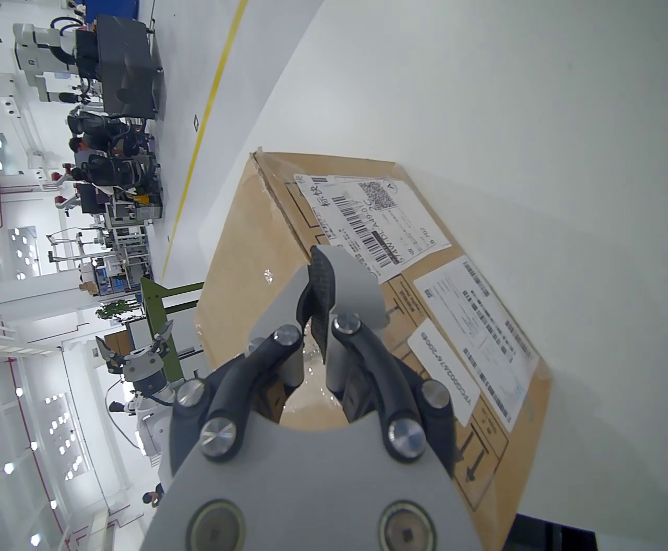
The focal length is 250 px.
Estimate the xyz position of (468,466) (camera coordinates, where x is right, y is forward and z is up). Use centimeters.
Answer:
(6.9, 10.8, -9.5)

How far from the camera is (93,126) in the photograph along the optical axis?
3.005 meters

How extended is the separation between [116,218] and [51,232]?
242.0 centimetres

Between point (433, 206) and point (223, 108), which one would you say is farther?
point (223, 108)

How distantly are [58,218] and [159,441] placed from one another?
6.734 m

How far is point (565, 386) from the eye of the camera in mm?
176

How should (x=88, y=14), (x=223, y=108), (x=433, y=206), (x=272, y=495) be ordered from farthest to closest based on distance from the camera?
1. (x=88, y=14)
2. (x=223, y=108)
3. (x=433, y=206)
4. (x=272, y=495)

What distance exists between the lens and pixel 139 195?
3.594 meters

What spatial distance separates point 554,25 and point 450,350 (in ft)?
0.720

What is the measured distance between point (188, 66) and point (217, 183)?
1161mm

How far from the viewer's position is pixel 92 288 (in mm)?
4713

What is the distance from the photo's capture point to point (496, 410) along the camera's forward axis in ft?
0.443

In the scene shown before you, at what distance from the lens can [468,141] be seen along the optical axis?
19.4cm

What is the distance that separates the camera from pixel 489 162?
0.610ft

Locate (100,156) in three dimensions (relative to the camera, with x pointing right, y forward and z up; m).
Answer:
(-2.913, 3.094, 1.424)

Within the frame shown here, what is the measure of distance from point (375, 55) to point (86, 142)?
4.452m

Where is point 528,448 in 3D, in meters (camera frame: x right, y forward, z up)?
(0.124, 0.135, -0.111)

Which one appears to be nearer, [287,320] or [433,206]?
[287,320]

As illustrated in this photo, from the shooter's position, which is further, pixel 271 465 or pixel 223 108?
pixel 223 108

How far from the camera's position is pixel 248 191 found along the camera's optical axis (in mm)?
154

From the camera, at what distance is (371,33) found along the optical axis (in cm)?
23.1

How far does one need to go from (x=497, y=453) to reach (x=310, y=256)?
0.144 metres

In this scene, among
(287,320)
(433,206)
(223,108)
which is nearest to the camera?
(287,320)
